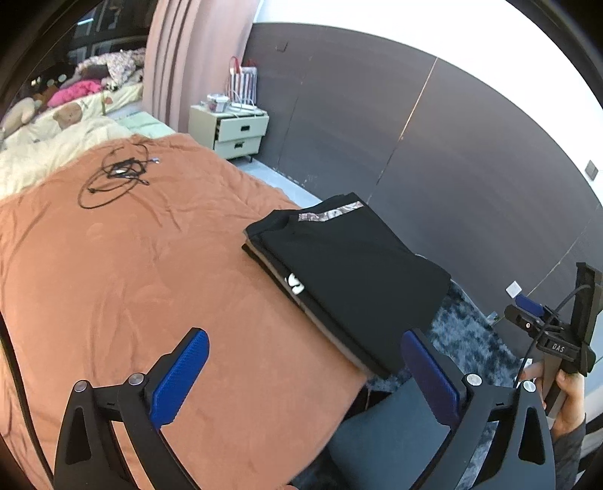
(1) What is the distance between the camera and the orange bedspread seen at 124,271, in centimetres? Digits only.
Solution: 34
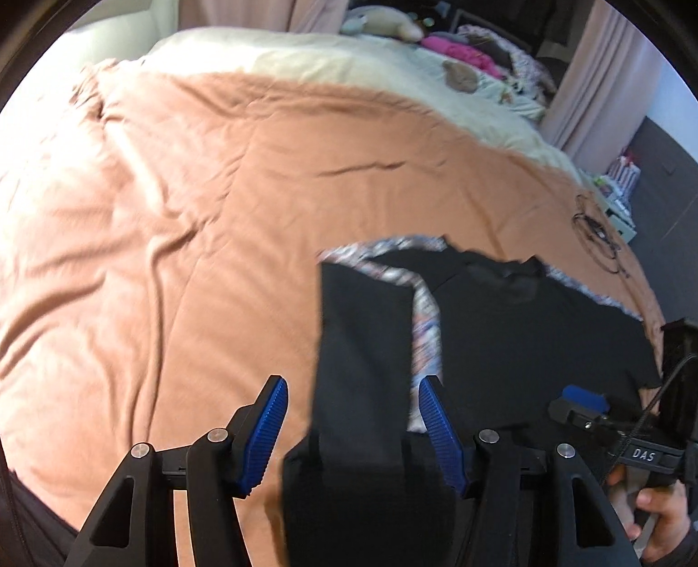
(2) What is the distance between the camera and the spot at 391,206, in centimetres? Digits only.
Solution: 38
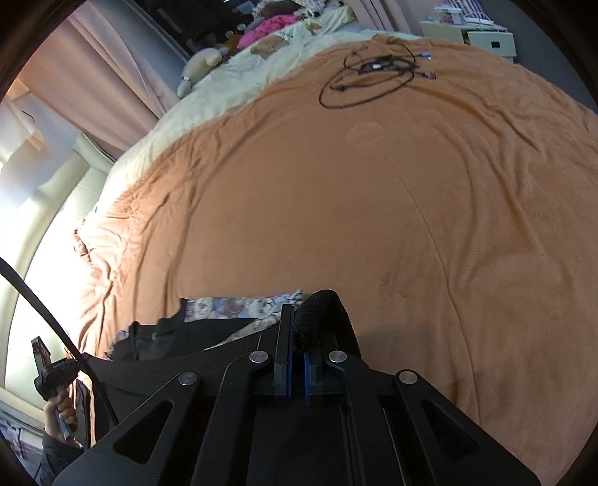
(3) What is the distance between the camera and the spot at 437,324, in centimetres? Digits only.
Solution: 16
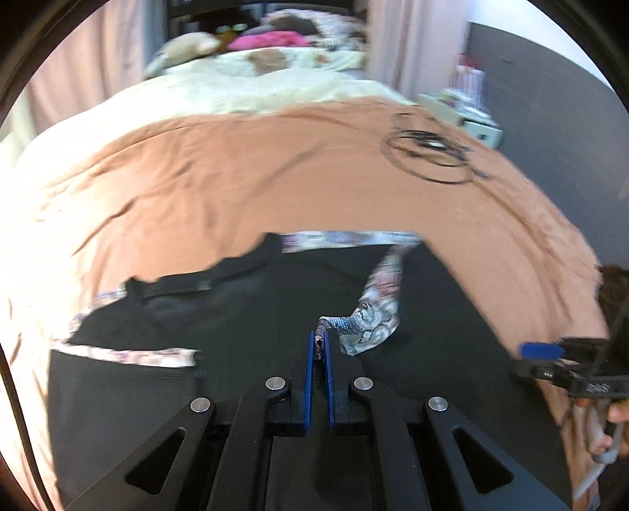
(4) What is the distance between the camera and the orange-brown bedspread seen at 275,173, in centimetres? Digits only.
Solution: 35
